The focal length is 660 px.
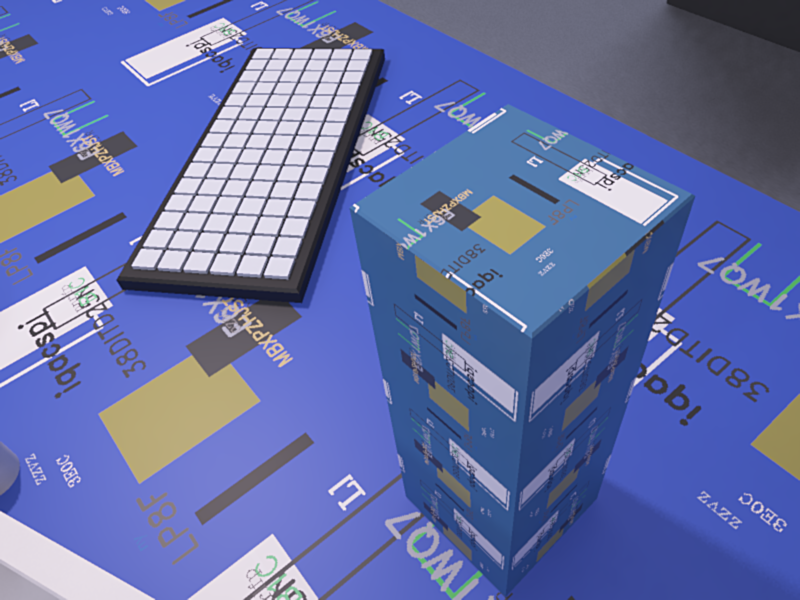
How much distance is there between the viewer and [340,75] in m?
0.583

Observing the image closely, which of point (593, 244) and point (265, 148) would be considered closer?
point (593, 244)

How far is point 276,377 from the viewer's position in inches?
15.72

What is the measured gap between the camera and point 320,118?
54.3 cm

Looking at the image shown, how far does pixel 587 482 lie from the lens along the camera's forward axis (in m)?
0.294

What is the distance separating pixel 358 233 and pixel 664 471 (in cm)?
23.2

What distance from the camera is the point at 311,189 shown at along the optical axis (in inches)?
19.08

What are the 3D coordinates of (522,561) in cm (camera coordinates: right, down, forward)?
(5.3, 11.4, 28.9)

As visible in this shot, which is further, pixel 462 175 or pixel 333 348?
pixel 333 348

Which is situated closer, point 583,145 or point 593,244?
point 593,244

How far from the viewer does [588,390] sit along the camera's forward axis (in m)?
0.214

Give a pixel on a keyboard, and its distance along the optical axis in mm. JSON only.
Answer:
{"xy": [260, 179], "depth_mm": 498}

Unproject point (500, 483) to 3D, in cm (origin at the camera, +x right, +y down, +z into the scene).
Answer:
(3.4, 6.3, 22.6)

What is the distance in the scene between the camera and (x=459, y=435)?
0.230 m

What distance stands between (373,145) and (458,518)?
13.30 inches

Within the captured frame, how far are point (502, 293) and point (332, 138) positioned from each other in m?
0.388

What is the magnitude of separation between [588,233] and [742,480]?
0.227 metres

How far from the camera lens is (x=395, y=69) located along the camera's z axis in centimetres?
61.3
